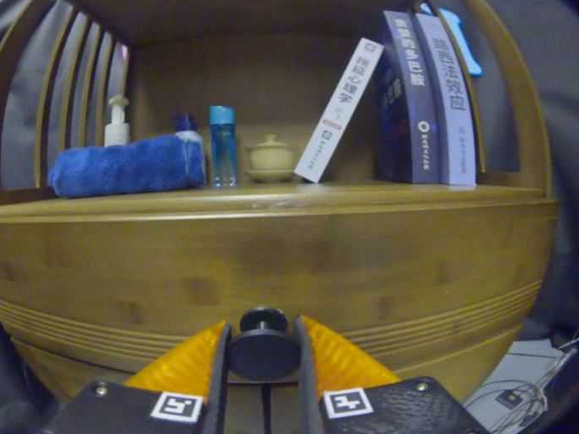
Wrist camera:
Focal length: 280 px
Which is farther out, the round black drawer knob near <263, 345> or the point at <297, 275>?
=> point at <297, 275>
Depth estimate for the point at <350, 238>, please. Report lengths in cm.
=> 14.1
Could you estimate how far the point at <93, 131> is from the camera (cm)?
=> 34.8
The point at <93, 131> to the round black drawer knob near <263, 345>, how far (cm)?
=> 45.0
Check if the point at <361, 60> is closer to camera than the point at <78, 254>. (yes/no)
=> No
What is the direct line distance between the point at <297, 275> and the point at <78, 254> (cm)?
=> 12.9
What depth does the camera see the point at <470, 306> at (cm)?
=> 15.9
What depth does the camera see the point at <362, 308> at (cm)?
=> 14.8
